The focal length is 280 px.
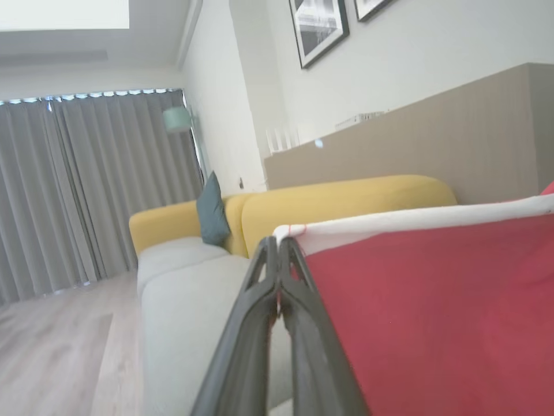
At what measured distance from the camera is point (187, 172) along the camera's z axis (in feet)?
12.273

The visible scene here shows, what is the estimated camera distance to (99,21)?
236.6 centimetres

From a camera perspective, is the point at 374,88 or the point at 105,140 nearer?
the point at 374,88

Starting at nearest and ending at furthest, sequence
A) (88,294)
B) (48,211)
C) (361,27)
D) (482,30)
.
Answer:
(482,30) < (361,27) < (88,294) < (48,211)

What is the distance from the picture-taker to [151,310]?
106.4 centimetres

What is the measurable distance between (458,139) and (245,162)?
1699 mm

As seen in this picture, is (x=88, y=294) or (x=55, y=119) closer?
(x=88, y=294)

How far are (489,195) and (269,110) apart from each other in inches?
62.89

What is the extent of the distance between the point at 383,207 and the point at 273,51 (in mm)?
1803

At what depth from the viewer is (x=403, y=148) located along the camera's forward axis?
962 millimetres

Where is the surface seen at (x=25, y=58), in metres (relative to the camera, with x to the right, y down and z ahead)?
(-2.565, -1.529, 2.803)

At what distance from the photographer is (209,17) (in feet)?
7.748

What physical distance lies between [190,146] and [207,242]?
2.093 m

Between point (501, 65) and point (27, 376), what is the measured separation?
2.481m

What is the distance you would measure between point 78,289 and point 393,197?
3442 mm

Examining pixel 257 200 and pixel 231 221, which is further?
pixel 231 221

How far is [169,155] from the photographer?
364.9 centimetres

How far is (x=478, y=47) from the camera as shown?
946mm

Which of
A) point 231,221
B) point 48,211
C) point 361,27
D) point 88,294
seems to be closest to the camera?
point 361,27

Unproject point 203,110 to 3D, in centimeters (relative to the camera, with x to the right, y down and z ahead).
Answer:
(-78.7, -105.6, 308.0)

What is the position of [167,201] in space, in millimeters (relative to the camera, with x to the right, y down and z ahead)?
(-1403, -84, 3619)

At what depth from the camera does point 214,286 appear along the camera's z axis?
3.675 feet

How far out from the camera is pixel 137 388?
44.54 inches
